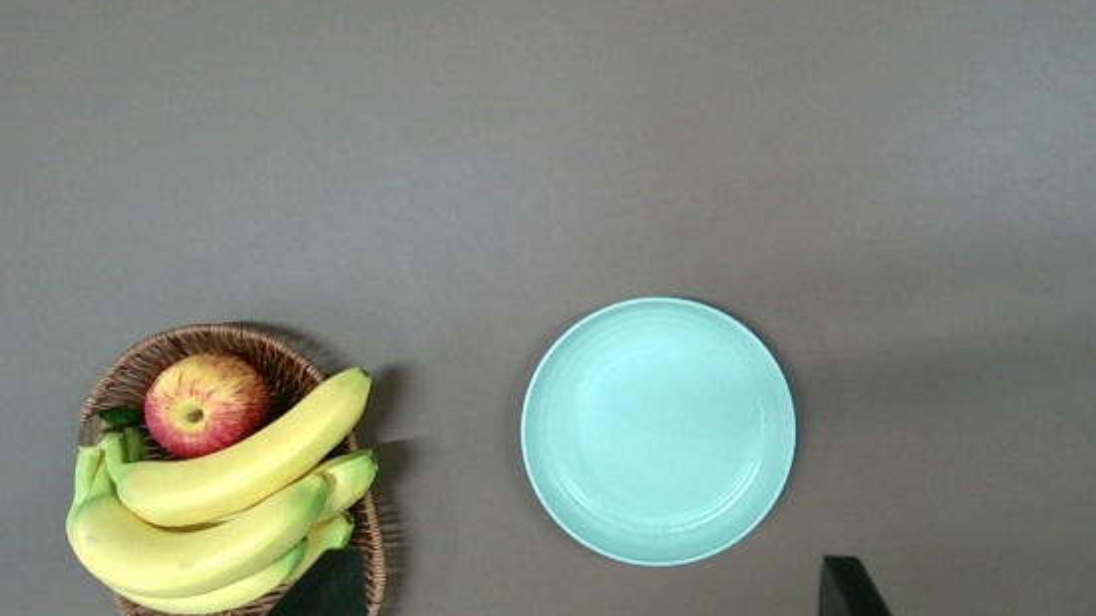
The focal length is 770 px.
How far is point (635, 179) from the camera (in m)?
0.570
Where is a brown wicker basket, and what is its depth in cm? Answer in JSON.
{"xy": [289, 370], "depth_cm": 55.2}
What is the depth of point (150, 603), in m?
0.509
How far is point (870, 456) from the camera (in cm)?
58.4
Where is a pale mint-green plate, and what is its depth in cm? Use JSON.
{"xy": [661, 410], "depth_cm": 57.8}
